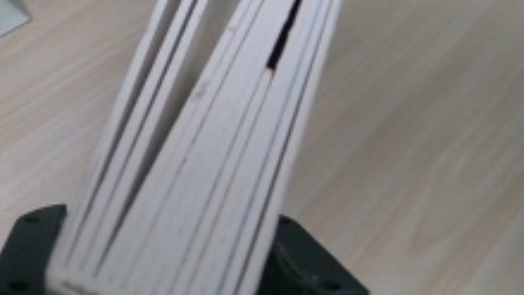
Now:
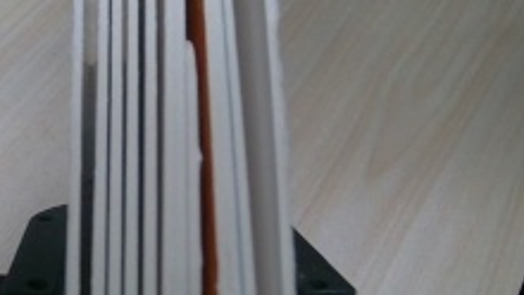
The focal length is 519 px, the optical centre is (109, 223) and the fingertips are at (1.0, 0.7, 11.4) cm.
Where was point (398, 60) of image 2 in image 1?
[448, 147]
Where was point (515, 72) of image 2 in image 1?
out of view
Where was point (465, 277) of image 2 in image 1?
out of view
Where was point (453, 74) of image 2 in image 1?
[501, 168]
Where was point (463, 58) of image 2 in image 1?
[510, 155]
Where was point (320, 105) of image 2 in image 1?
[369, 176]
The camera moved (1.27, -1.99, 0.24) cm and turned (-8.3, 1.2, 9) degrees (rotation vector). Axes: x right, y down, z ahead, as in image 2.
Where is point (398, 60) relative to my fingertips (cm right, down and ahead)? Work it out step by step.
Match in image 1: (448, 147)
Lens distortion: small
Corrected for the turn = (448, 147) rotated by (8.3, -1.2, -9) degrees = (423, 16)
Parallax in y = 16 - 60 = -44 px
Pixels from centre = 16 - 223 = -207 px
Depth = (focal length · move down - pixels from centre · move ahead) / parallax = (519 · (-1.99) - (-207) · 0.24) / (-44) = (-1032.81 - (-49.68)) / (-44) = -983.13 / (-44) = 22.3 cm
Right of the camera ≈ 12.6 cm
Down from the camera ≈ -7.1 cm
Offset = (right, down, depth) - fingertips = (12.6, -7.1, 22.3) - (1.0, 0.7, 11.4) = (11.6, -7.8, 10.9) cm
Between the fingers? no
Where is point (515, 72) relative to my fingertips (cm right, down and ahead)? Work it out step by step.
Match in image 1: out of view, so can't triangulate
Depth ≈ 23.0 cm
Right of the camera ≈ 18.2 cm
Down from the camera ≈ -6.8 cm
Offset = (right, down, depth) - fingertips = (18.2, -6.8, 23.0) - (1.0, 0.7, 11.4) = (17.2, -7.5, 11.6) cm
Between the fingers? no
